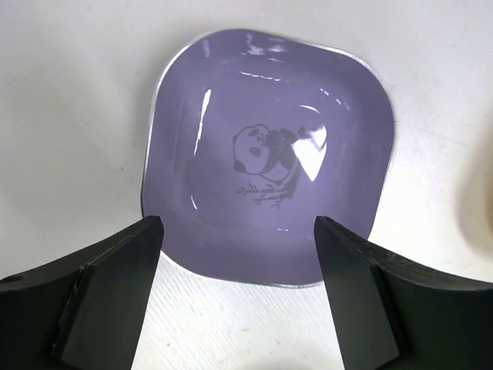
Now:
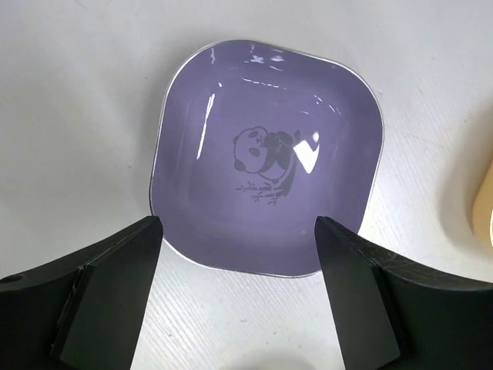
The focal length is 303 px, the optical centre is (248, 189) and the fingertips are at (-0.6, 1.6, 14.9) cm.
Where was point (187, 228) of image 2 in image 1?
[183, 234]
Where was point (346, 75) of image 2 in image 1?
[354, 65]
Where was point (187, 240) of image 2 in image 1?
[184, 249]
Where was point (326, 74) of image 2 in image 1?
[332, 65]
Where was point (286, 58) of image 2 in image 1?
[288, 48]
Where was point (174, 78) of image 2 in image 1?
[164, 73]
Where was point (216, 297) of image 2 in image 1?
[216, 305]
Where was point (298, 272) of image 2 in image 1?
[304, 281]
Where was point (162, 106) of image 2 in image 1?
[153, 105]
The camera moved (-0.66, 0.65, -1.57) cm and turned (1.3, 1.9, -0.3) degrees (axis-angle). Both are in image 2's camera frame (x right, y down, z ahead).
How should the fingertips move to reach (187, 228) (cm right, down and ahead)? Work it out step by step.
Match in image 1: (183, 234)
Lens distortion: small
With the camera's turn undone = (183, 234) rotated by (-1.3, -1.9, 0.3) degrees = (172, 241)
Parallax in x = 172 - 187 = -15 px
Pixels from centre = 172 - 248 = -76 px
Depth = (focal length × move right - pixels from centre × move ahead) / parallax = (303 × (-0.66) - (-76) × (-1.57)) / (-15) = (-199.98 - 119.32) / (-15) = -319.3 / (-15) = 21.3 cm
Right of the camera = (x - centre x) × depth / focal length = (187 - 248) × 21.3 / 303 = -4.3 cm
Down from the camera = (y - centre y) × depth / focal length = (228 - 189) × 21.3 / 303 = 2.7 cm
From the fingertips = (right, down, depth) - fingertips = (-4.3, 2.7, 21.3) - (-0.6, 1.6, 14.9) = (-3.7, 1.1, 6.4) cm
Between the fingers? no
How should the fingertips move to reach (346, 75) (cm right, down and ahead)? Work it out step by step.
Match in image 1: (354, 65)
Lens distortion: small
With the camera's turn undone = (354, 65) rotated by (-1.3, -1.9, 0.3) degrees = (343, 75)
Parallax in x = 343 - 346 = -3 px, too small to triangulate
Depth by eye ≈ 20.1 cm
Right of the camera = (x - centre x) × depth / focal length = (346 - 248) × 20.1 / 303 = 6.5 cm
Down from the camera = (y - centre y) × depth / focal length = (75 - 189) × 20.1 / 303 = -7.6 cm
From the fingertips = (right, down, depth) - fingertips = (6.5, -7.6, 20.1) - (-0.6, 1.6, 14.9) = (7.1, -9.2, 5.2) cm
Between the fingers? no
